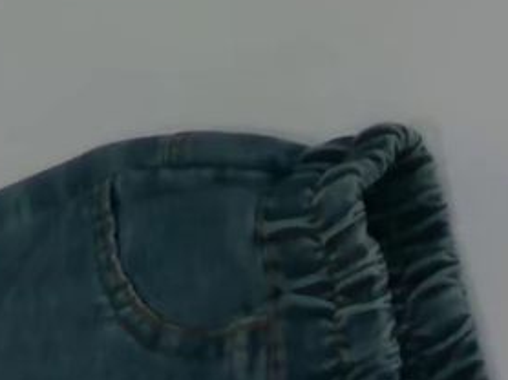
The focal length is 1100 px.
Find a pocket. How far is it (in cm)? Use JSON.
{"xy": [176, 243], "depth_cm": 39.7}
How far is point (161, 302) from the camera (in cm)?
39.2
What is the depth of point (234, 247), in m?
0.373
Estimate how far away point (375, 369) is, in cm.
31.5
